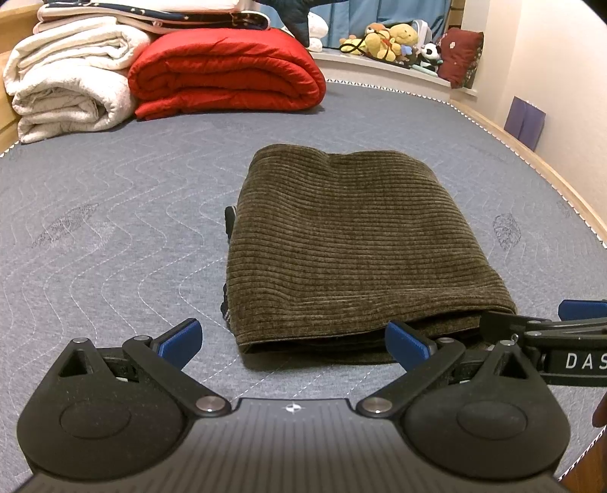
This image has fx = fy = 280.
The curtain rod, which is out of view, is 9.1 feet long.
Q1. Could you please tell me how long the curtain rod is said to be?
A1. 9.1 feet

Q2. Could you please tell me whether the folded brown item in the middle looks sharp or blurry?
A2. It looks sharp enough that its ribbed texture is clearly visible.

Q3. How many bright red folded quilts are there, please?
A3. There is one bright red folded quilt.

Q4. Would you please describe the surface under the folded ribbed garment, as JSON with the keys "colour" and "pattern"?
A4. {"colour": "grey", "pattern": "wavy stitched lines"}

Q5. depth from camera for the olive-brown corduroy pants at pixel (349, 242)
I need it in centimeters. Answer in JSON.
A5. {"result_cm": 28.0}

